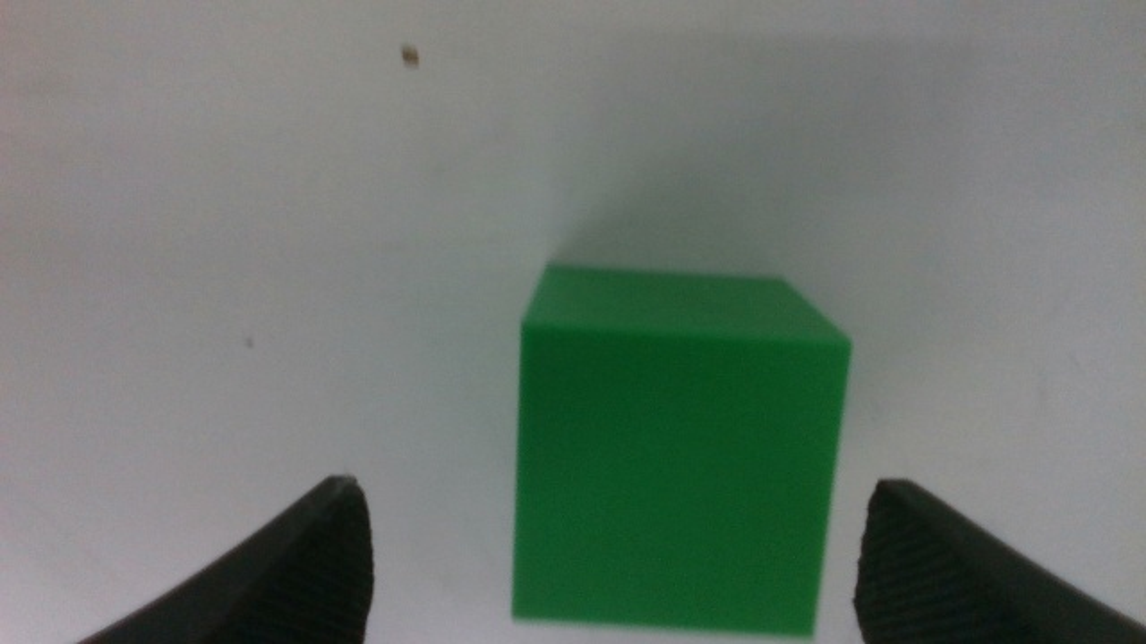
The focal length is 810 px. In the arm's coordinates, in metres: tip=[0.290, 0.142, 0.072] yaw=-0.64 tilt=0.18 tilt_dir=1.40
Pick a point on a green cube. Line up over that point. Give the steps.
Green cube: at (681, 446)
Where the gripper would land: (620, 518)
Gap right in the image ~ 0.009 m
Gap up in the image ~ 0.013 m
Image right, in the arm's axes = (cos(yaw), sin(yaw)) = (cos(-0.64), sin(-0.64)) = (0.802, -0.597)
Image up, in the arm's axes = (-sin(yaw), cos(yaw)) = (0.597, 0.802)
Move = gap right * image right + gap up * image up = 0.009 * (0.802, -0.597) + 0.013 * (0.597, 0.802) = (0.015, 0.005) m
New position = tip + move = (0.290, 0.142) + (0.015, 0.005) = (0.305, 0.147) m
Length of the move = sqrt(0.015**2 + 0.005**2) = 0.016 m
Lined up before moving (within 0.02 m)? 0.016 < 0.02, so yes
